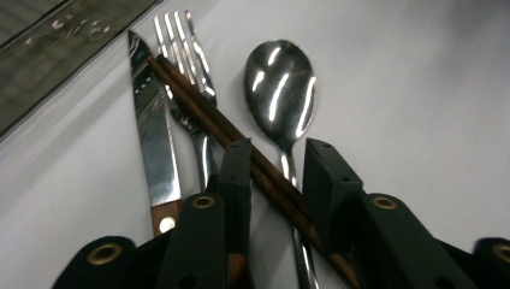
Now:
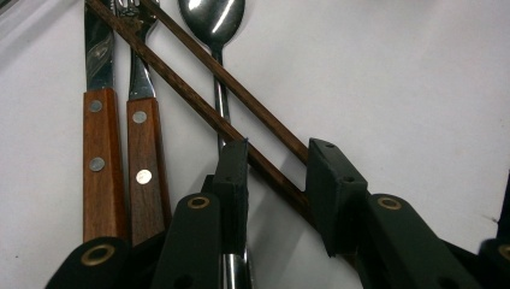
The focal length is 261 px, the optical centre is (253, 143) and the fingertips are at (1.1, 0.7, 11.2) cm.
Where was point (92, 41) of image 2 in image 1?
[149, 137]
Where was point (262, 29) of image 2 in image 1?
[332, 124]
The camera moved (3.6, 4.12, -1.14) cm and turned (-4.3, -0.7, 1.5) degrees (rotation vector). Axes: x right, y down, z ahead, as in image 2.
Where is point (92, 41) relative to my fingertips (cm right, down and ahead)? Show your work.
In image 1: (149, 137)
Lens distortion: small
Corrected for the turn = (149, 137) rotated by (4.3, 0.7, -1.5) degrees = (152, 120)
Shift in y = 120 − 41 = 79 px
Pixels from centre = 120 − 143 = -23 px
Depth = (focal length × move down − pixels from centre × move ahead) ÷ shift = (261 × 4.12 − (-23) × (-1.14)) ÷ 79 = (1075.32 − 26.22) ÷ 79 = 1049.1 ÷ 79 = 13.3 cm
Right of the camera = (x − centre x) × depth ÷ focal length = (92 − 253) × 13.3 ÷ 261 = -8.2 cm
Down from the camera = (y − centre y) × depth ÷ focal length = (41 − 143) × 13.3 ÷ 261 = -5.2 cm
From the fingertips = (right, down, depth) − fingertips = (-8.2, -5.2, 13.3) − (1.1, 0.7, 11.2) = (-9.3, -5.9, 2.1) cm
Is that point where the fingertips would close? no
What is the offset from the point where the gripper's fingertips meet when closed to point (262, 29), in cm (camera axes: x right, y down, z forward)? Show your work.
In image 1: (332, 124)
Lens distortion: small
Corrected for the turn = (332, 124) rotated by (4.3, 0.7, -1.5) degrees = (335, 102)
Shift in x = 335 − 262 = 73 px
Pixels from centre = 335 − 253 = 82 px
Depth = (focal length × move right − pixels from centre × move ahead) ÷ shift = (261 × 3.6 − 82 × (-1.14)) ÷ 73 = (939.6 − (-93.48)) ÷ 73 = 1033.08 ÷ 73 = 14.2 cm
Right of the camera = (x − centre x) × depth ÷ focal length = (262 − 253) × 14.2 ÷ 261 = 0.5 cm
Down from the camera = (y − centre y) × depth ÷ focal length = (29 − 143) × 14.2 ÷ 261 = -6.2 cm
From the fingertips = (right, down, depth) − fingertips = (0.5, -6.2, 14.2) − (1.1, 0.7, 11.2) = (-0.6, -6.9, 3.0) cm
Is that point where the fingertips would close? no
